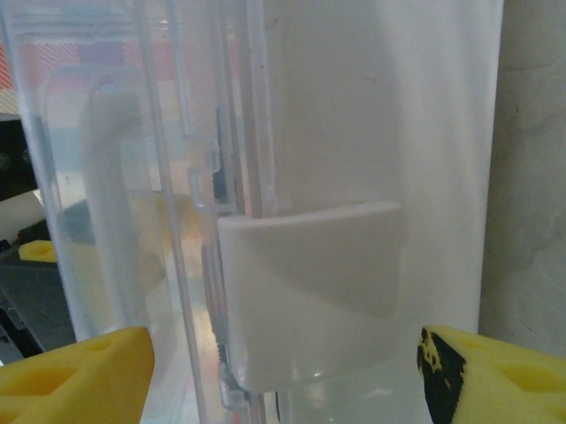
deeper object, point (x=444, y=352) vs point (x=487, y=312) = point (x=487, y=312)
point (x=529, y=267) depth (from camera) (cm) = 10.9
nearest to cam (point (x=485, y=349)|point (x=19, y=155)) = point (x=485, y=349)
